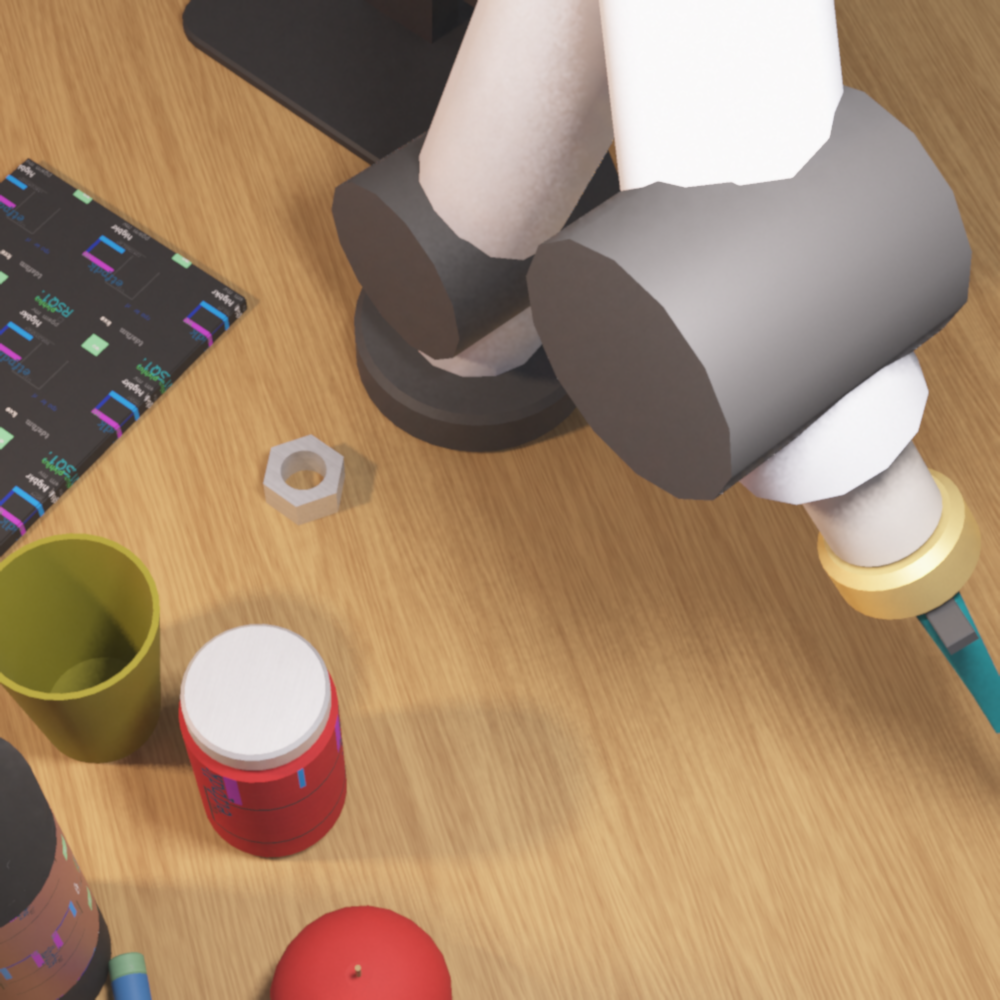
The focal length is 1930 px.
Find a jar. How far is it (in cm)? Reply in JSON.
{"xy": [264, 739], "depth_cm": 82.5}
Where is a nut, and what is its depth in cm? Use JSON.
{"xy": [302, 460], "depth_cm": 102.5}
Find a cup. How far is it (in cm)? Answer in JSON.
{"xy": [81, 643], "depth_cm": 95.8}
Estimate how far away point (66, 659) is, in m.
0.96
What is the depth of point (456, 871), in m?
0.93
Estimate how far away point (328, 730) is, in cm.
84.8
